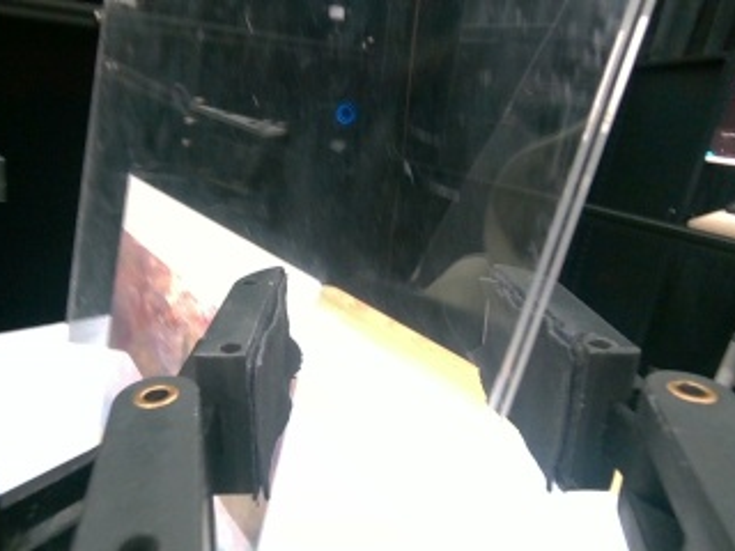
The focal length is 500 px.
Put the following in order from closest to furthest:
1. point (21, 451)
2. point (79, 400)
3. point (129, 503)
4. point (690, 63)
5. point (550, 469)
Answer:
point (129, 503), point (550, 469), point (21, 451), point (79, 400), point (690, 63)

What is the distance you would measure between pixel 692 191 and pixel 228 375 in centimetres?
162.2

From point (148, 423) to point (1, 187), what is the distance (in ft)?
0.921

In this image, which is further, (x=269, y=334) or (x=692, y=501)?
(x=269, y=334)

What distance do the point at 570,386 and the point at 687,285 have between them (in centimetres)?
177.2

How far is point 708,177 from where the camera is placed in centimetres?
140.1

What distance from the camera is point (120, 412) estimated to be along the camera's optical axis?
6.1cm

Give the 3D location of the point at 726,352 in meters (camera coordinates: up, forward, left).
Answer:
(-0.228, 1.515, -1.061)

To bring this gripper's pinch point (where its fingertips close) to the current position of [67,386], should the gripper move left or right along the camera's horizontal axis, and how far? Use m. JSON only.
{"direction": "left", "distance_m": 0.274}

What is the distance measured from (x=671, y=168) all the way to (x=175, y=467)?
169.6 centimetres

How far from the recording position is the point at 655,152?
1520 mm

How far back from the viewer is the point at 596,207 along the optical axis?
1.085 metres

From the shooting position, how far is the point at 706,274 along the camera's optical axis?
5.050 ft

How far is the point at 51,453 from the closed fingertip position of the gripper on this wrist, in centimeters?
37.0

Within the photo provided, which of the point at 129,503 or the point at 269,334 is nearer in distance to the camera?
the point at 129,503

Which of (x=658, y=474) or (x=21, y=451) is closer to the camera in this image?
(x=658, y=474)

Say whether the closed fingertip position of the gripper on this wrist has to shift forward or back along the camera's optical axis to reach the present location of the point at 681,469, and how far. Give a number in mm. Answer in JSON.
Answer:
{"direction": "back", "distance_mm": 57}

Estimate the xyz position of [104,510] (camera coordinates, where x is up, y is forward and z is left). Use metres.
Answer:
(-0.023, 0.048, 0.026)

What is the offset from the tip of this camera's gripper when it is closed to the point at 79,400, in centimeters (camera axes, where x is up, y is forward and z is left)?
(-10.2, 30.8, 25.4)

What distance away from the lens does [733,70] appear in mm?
1277

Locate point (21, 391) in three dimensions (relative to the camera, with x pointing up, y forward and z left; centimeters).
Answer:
(-10.1, 42.0, 30.2)

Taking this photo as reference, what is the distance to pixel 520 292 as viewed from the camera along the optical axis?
0.274ft

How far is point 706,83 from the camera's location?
136.0cm

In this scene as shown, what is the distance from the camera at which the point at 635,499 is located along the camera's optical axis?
6.9 centimetres

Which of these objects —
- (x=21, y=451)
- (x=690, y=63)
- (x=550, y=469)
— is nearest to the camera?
(x=550, y=469)

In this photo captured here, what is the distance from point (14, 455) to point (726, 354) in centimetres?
174.3
